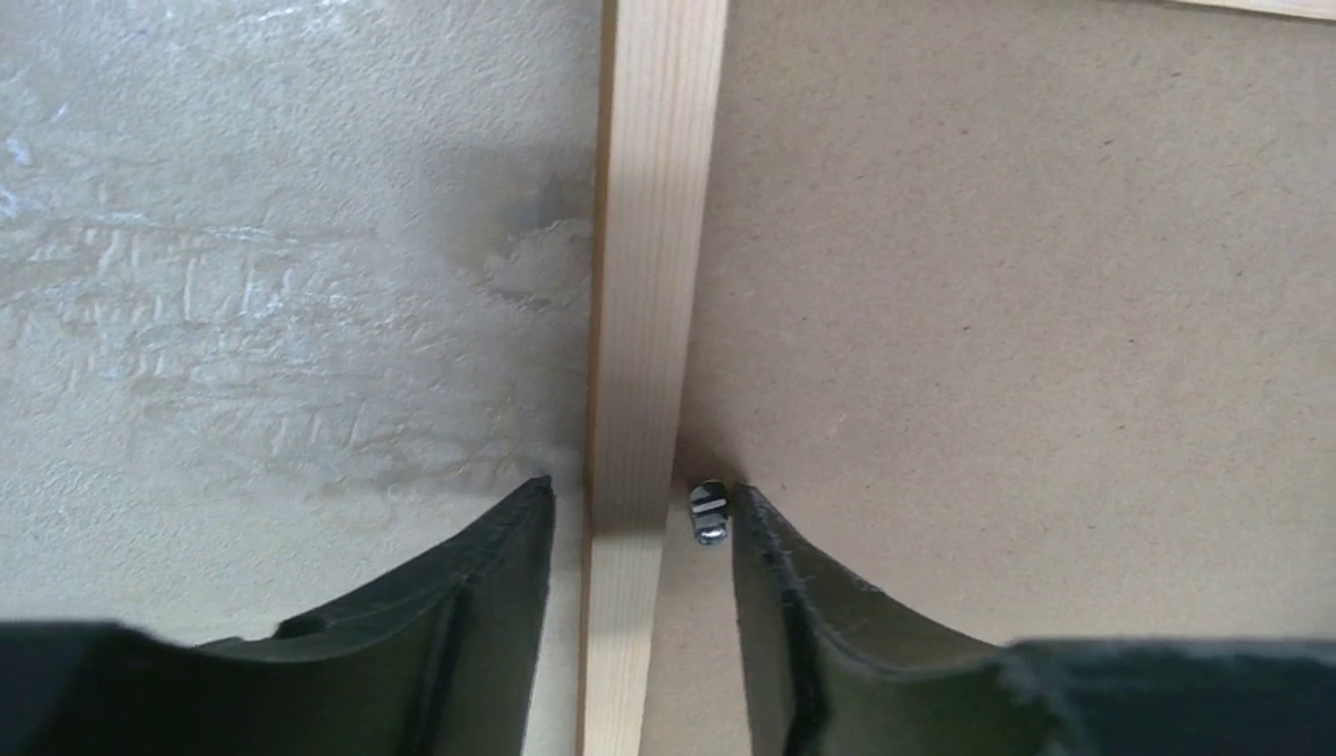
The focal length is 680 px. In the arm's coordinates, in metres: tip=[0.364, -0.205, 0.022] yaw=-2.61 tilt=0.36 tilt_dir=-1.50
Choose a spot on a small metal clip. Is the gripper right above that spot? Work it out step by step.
Small metal clip: at (711, 492)
Where the gripper would land: (642, 495)
Gap right in the image ≈ 0.016 m
Gap up in the image ≈ -0.005 m
Image right, in the arm's axes = (cos(yaw), sin(yaw)) = (cos(-2.61), sin(-2.61)) = (-0.862, -0.507)
Image up, in the arm's axes = (-sin(yaw), cos(yaw)) = (0.507, -0.862)
Move = gap right × image right + gap up × image up = 0.016 × (-0.862, -0.507) + (-0.005) × (0.507, -0.862) = (-0.016, -0.004) m
Goal = tip + move = (0.364, -0.205) + (-0.016, -0.004) = (0.348, -0.209) m
Length of the move = √((-0.016)² + (-0.004)²) = 0.016 m
Lined up (within 0.02 m)? 0.016 < 0.02, so yes
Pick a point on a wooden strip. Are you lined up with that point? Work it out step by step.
Wooden strip: at (660, 32)
Where the gripper would land: (642, 495)
Gap right in the image ≈ 0.002 m
Gap up in the image ≈ 0.090 m
Image right, in the arm's axes = (cos(yaw), sin(yaw)) = (cos(-2.61), sin(-2.61)) = (-0.862, -0.507)
Image up, in the arm's axes = (-sin(yaw), cos(yaw)) = (0.507, -0.862)
Move = gap right × image right + gap up × image up = 0.002 × (-0.862, -0.507) + 0.090 × (0.507, -0.862) = (0.044, -0.079) m
Goal = tip + move = (0.364, -0.205) + (0.044, -0.079) = (0.408, -0.284) m
Length of the move = √(0.044² + (-0.079)²) = 0.090 m
Lined up (within 0.02 m)? 0.090 ≥ 0.02, so no
